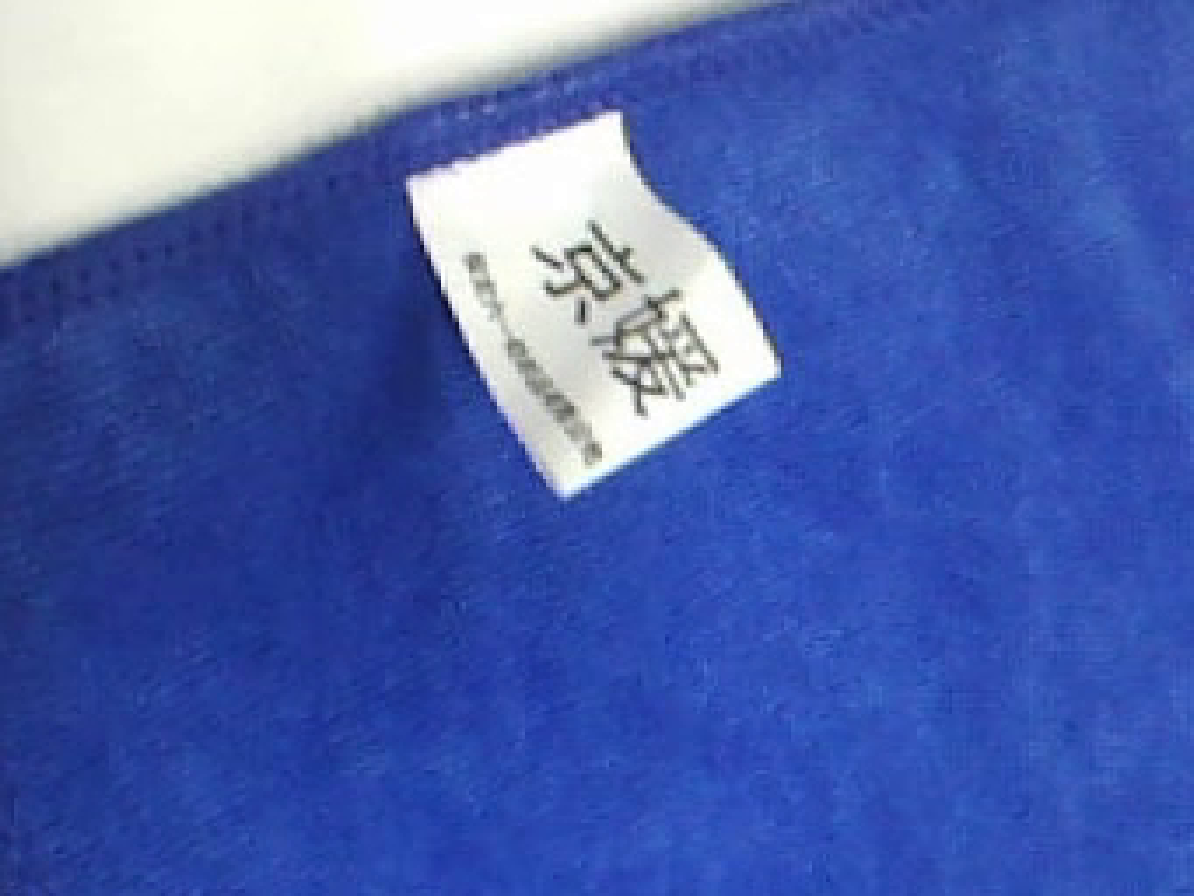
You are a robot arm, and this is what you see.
Does the printed tag measure less than 1.9 inches in width?
Options: Yes | No
-> Yes
Relative to the printed tag at (597, 313), how far left/right, up/down and forward/back is the towel at (772, 785), using the camera's directions?
Options: 1.0 inches to the left, 1.9 inches up, 1.3 inches forward | 1.0 inches to the right, 1.9 inches up, 1.3 inches forward | 1.0 inches to the left, 1.9 inches down, 1.3 inches forward | 1.0 inches to the right, 1.9 inches down, 1.3 inches forward
-> 1.0 inches to the right, 1.9 inches down, 1.3 inches forward
